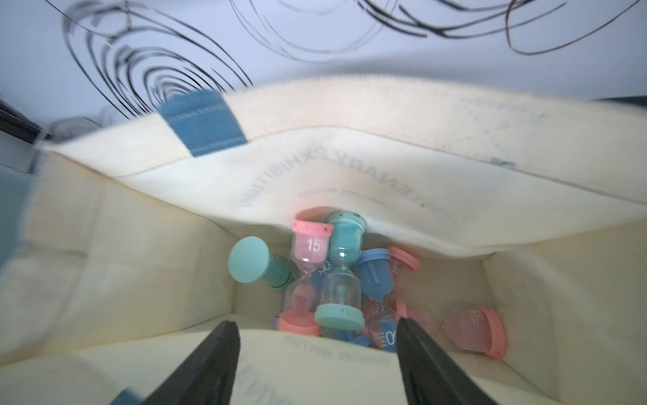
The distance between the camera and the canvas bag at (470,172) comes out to 12.3 centimetres.
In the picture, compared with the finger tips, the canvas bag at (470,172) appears higher.
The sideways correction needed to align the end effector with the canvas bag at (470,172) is 8.3 centimetres to the right.
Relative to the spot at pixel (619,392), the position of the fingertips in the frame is higher.
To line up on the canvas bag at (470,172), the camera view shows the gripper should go up.
